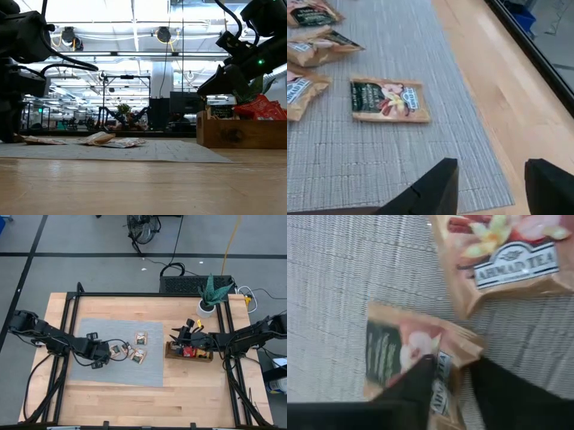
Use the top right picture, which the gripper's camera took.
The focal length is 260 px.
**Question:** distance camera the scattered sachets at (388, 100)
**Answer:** 27.5 centimetres.

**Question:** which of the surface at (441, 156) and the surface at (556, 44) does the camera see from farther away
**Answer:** The surface at (556, 44).

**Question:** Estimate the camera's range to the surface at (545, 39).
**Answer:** 291.8 centimetres.

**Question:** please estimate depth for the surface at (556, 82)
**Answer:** 40.7 centimetres.

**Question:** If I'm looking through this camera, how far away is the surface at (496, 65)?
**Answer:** 41.0 centimetres.

